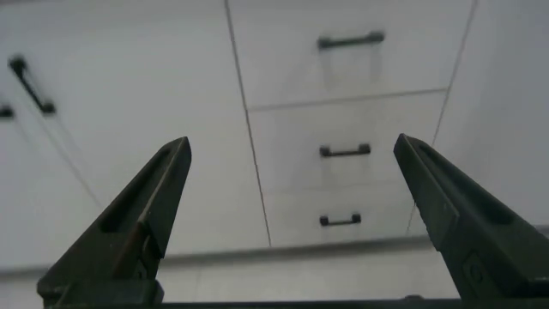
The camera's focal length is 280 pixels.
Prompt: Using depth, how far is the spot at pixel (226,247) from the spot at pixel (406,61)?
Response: 633 mm

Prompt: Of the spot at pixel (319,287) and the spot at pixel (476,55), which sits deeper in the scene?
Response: the spot at pixel (319,287)

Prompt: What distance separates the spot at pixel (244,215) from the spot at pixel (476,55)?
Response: 583 mm

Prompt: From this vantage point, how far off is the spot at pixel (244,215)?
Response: 708 mm

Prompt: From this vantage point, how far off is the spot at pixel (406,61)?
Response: 485 mm

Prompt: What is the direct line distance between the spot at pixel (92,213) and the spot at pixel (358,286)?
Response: 727 mm

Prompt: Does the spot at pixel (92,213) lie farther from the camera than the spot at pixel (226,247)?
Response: no

